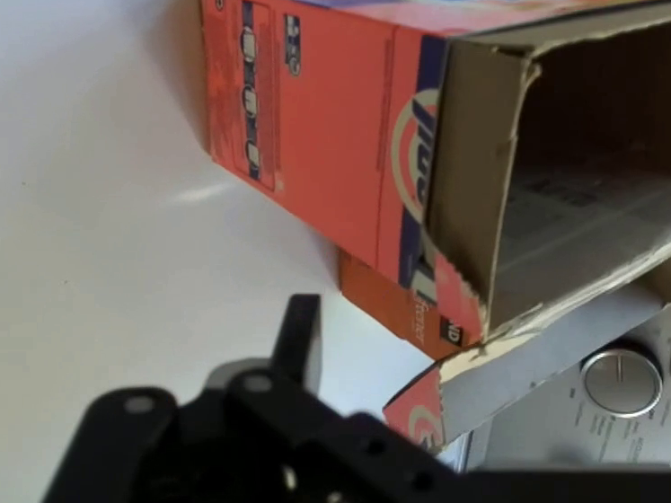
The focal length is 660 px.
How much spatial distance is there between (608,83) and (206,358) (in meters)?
0.302

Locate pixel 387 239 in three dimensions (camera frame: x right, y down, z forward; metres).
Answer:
(0.021, -0.005, 0.268)

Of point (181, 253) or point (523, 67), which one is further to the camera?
point (181, 253)

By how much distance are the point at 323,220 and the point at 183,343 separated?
0.548 feet

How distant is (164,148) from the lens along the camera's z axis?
36.6 cm

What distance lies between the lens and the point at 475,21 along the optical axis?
0.761 feet

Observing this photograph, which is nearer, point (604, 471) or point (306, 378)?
point (604, 471)

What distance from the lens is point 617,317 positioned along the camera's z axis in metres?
0.409

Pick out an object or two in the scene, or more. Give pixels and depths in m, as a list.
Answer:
- orange box (310, 119): 0.291 m
- smaller orange carton (394, 306): 0.425 m

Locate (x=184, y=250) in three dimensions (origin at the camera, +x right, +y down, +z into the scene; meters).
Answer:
(-0.090, -0.001, 0.399)

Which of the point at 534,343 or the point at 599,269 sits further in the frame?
the point at 534,343

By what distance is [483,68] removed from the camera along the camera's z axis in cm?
20.5

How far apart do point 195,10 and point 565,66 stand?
217 mm

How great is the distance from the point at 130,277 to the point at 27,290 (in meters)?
0.054

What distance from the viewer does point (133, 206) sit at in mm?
368

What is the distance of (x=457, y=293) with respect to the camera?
0.786 ft

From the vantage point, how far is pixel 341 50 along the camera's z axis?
0.262 m

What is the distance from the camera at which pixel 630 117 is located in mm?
366
